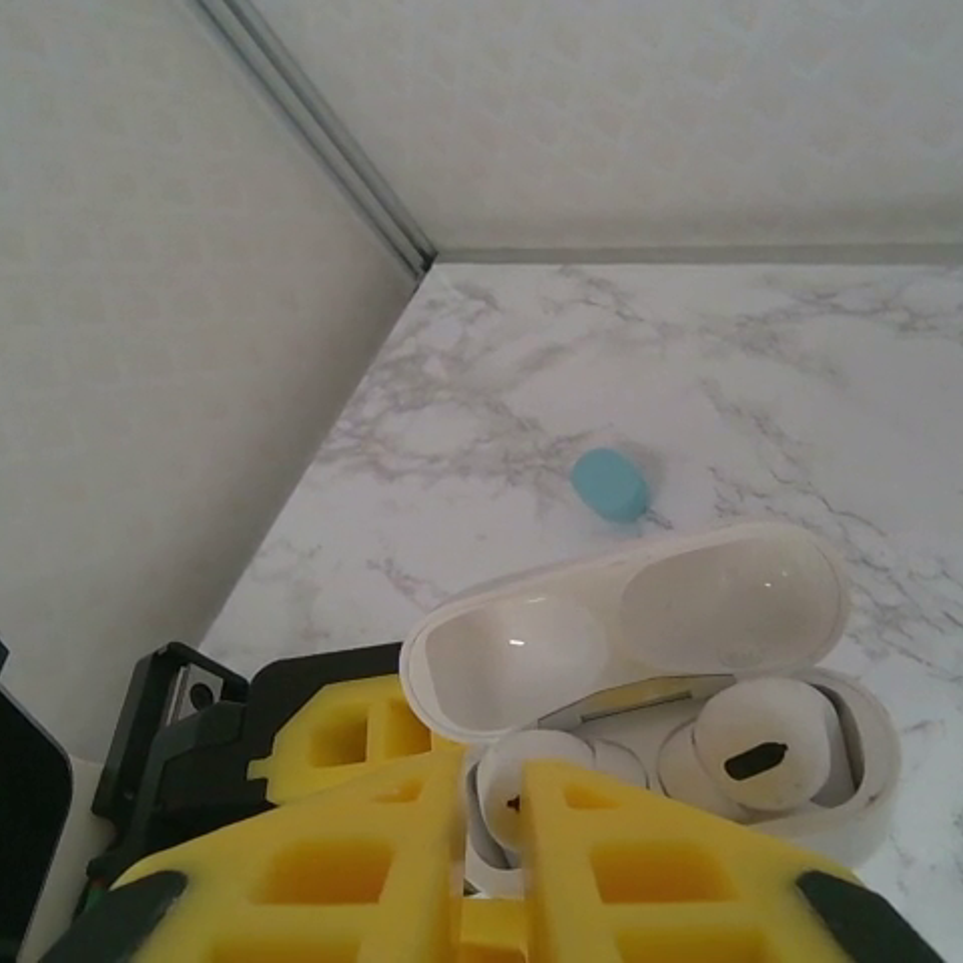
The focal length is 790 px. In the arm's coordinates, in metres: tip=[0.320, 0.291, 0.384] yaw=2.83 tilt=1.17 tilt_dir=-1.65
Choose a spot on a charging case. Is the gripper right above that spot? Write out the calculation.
Charging case: at (606, 647)
Spot straight below the gripper: (513, 800)
Offset right in the image ≈ 0.013 m
Offset up in the image ≈ 0.019 m
Image right, in the arm's axes = (cos(yaw), sin(yaw)) = (cos(2.83), sin(2.83)) = (-0.952, 0.307)
Image up, in the arm's axes = (-sin(yaw), cos(yaw)) = (-0.307, -0.952)
Move = offset right × image right + offset up × image up = 0.013 × (-0.952, 0.307) + 0.019 × (-0.307, -0.952) = (-0.018, -0.014) m
New position = tip + move = (0.320, 0.291) + (-0.018, -0.014) = (0.302, 0.277) m
Length of the move = √((-0.018)² + (-0.014)²) = 0.023 m
Lined up (within 0.02 m)? 0.023 ≥ 0.02, so no
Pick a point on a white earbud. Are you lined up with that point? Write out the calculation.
White earbud: at (759, 757)
Spot straight below the gripper: (513, 800)
Offset right in the image ≈ 0.028 m
Offset up in the image ≈ 0.004 m
Image right, in the arm's axes = (cos(yaw), sin(yaw)) = (cos(2.83), sin(2.83)) = (-0.952, 0.307)
Image up, in the arm's axes = (-sin(yaw), cos(yaw)) = (-0.307, -0.952)
Move = offset right × image right + offset up × image up = 0.028 × (-0.952, 0.307) + 0.004 × (-0.307, -0.952) = (-0.028, 0.005) m
New position = tip + move = (0.320, 0.291) + (-0.028, 0.005) = (0.292, 0.296) m
Length of the move = √((-0.028)² + 0.005²) = 0.028 m
Lined up (within 0.02 m)? 0.028 ≥ 0.02, so no
